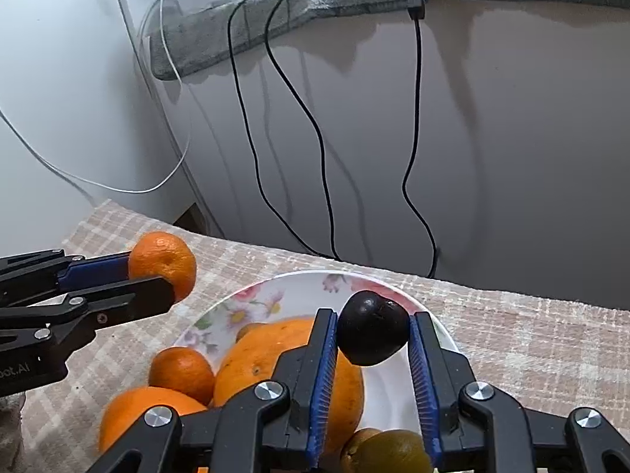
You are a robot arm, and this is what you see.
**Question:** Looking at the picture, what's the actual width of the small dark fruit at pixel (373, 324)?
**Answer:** approximately 2.3 centimeters

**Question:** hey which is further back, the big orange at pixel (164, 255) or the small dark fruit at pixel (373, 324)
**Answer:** the big orange

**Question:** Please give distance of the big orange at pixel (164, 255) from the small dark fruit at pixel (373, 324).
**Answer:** approximately 11.0 centimeters

